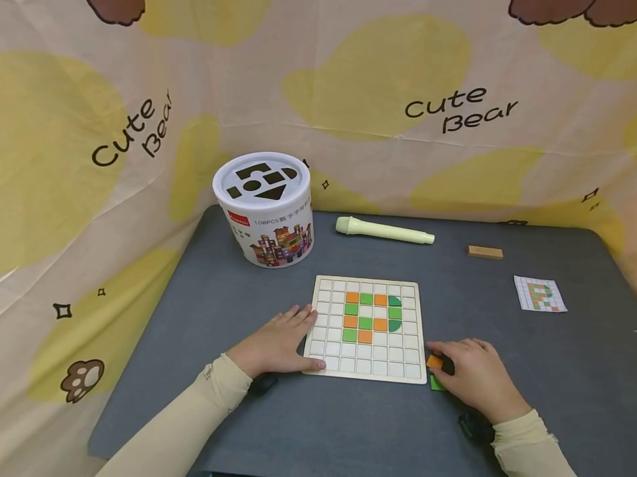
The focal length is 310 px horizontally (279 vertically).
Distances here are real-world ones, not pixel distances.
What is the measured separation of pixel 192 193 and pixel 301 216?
0.289 metres

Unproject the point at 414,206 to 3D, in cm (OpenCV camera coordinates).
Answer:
(22.6, -8.4, 72.7)

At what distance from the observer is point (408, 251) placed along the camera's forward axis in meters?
0.739

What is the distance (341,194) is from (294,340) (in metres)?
0.381

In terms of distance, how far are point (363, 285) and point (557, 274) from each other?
43.5cm

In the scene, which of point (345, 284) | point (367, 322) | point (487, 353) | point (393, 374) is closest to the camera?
point (487, 353)

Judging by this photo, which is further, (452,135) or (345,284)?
(345,284)

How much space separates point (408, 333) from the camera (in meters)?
0.606

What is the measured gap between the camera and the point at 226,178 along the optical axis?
606mm

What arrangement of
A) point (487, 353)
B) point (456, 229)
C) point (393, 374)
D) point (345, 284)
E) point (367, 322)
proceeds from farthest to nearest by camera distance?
point (456, 229)
point (345, 284)
point (367, 322)
point (393, 374)
point (487, 353)

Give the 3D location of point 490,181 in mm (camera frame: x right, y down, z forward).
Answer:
(362, -133, 643)

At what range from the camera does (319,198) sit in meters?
0.753

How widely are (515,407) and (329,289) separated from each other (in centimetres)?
38.2

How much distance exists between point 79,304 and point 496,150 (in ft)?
2.545

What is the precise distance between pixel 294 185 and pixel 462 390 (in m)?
0.470

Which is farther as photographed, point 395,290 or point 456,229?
point 456,229

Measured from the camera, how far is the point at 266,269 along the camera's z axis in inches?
28.07

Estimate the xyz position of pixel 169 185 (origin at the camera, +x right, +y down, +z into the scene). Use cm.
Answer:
(-28.3, -11.2, 60.8)

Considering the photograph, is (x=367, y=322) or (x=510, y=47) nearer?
(x=510, y=47)

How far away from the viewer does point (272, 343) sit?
1.703 ft

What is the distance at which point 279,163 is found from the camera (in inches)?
25.17

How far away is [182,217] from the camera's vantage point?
71.5 cm

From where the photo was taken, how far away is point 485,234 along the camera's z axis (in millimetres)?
770
